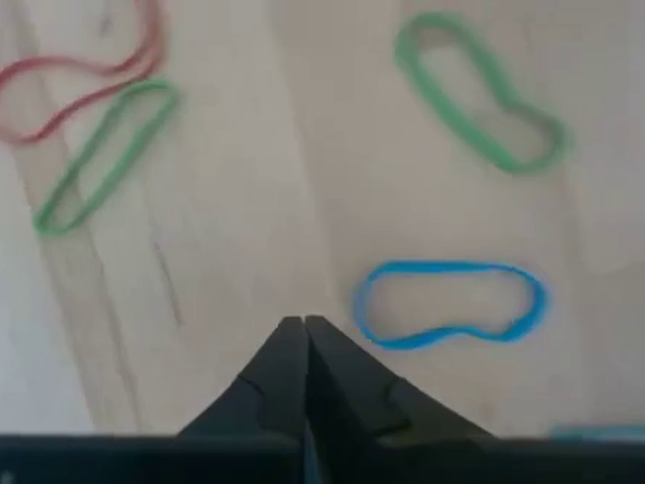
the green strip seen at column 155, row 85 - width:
21 millimetres
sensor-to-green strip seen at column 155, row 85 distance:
191 millimetres
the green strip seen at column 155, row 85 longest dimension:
79 millimetres
